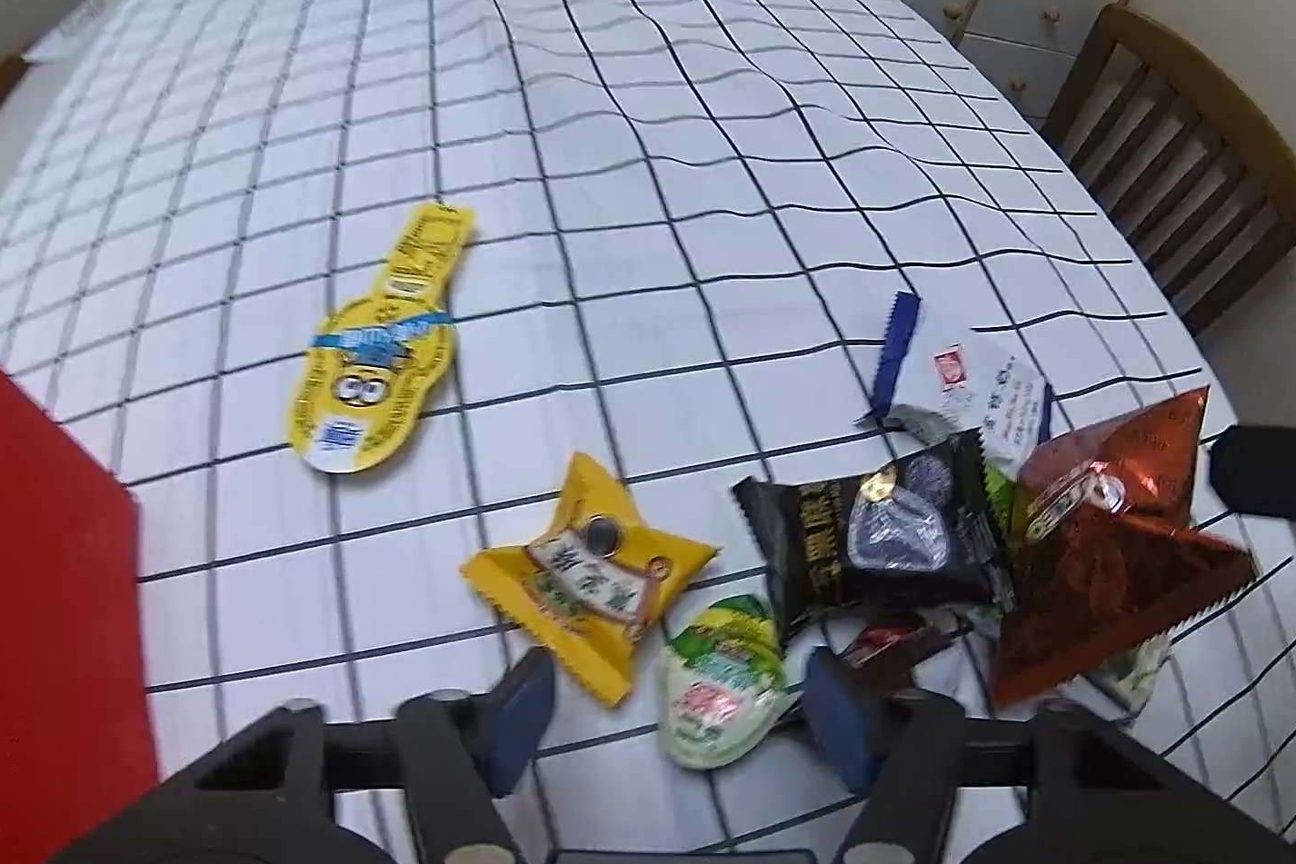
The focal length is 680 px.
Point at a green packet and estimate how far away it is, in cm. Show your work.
Pixel: (719, 680)
Endpoints: (698, 610), (737, 760)
Span in the image = √((737 − 698)² + (760 − 610)²) = 155 px
Actual span ≈ 4.3 cm
Distance = focal length × actual span / span in the image = 680 × 4.3 / 155 = 18.9 cm
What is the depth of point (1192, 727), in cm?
19.9
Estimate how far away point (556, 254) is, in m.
0.248
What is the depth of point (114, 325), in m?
0.209
